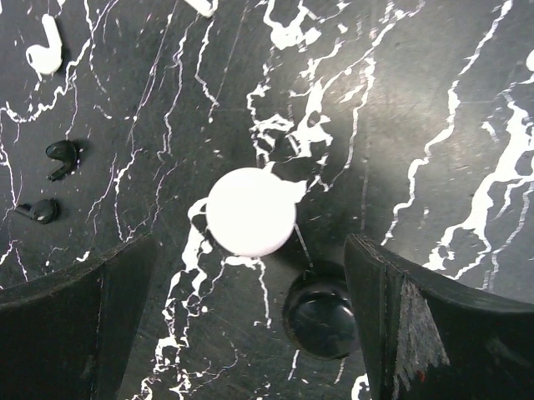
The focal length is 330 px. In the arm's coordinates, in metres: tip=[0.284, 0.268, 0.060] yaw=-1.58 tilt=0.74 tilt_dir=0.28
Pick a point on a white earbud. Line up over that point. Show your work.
White earbud: pixel (43, 58)
Where the gripper would land: (264, 224)
Gap right in the picture ≈ -0.133 m
Gap up in the picture ≈ 0.092 m
Picture right, in the arm's axes = (cos(yaw), sin(yaw)) = (cos(-1.58), sin(-1.58)) = (-0.009, -1.000)
Picture up, in the arm's axes = (-sin(yaw), cos(yaw)) = (1.000, -0.009)
Move = gap right · picture right + gap up · picture up = -0.133 · (-0.009, -1.000) + 0.092 · (1.000, -0.009) = (0.093, 0.132) m
Goal = tip + move = (0.284, 0.268) + (0.093, 0.132) = (0.377, 0.400) m
Length of the move = √(0.093² + 0.132²) = 0.161 m
Lined up before the move (within 0.02 m)? 0.161 ≥ 0.02, so no
